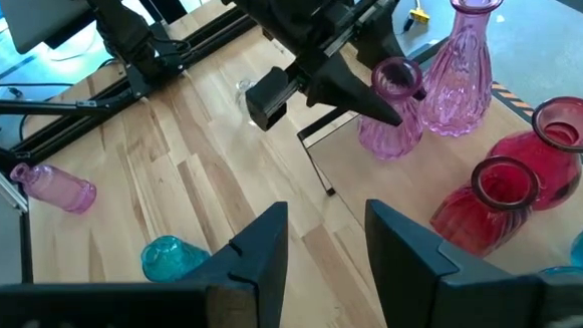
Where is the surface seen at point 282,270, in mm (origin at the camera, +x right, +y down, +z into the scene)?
(-2, 28, 86)

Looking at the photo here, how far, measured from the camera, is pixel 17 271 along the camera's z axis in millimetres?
613

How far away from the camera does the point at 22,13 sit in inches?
36.62

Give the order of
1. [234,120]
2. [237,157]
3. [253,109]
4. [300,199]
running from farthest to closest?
[234,120] > [237,157] > [300,199] > [253,109]

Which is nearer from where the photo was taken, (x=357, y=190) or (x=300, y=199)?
(x=357, y=190)

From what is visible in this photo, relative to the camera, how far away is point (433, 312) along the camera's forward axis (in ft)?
0.206

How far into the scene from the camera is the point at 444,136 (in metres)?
0.336

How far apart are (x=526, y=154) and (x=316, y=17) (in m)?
0.188

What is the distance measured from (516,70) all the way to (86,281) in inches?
68.18

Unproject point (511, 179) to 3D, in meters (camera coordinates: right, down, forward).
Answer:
(0.139, 0.009, 0.202)

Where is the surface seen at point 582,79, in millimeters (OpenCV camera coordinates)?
(1223, -354, 1327)

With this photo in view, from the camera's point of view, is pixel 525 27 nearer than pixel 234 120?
No

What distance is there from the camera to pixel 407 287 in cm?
7.3

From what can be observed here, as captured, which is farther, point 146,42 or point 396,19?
point 396,19

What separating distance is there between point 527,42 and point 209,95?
1.562 metres

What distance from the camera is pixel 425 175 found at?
12.78 inches

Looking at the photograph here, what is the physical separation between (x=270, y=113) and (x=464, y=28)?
0.523ft

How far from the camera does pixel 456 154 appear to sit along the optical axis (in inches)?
12.77

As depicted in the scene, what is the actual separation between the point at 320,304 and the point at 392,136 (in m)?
0.264

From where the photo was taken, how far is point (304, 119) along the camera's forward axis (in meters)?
0.578

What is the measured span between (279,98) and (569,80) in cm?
164.7

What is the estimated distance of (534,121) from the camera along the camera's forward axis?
21.7cm

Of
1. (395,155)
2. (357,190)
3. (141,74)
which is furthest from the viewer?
(141,74)
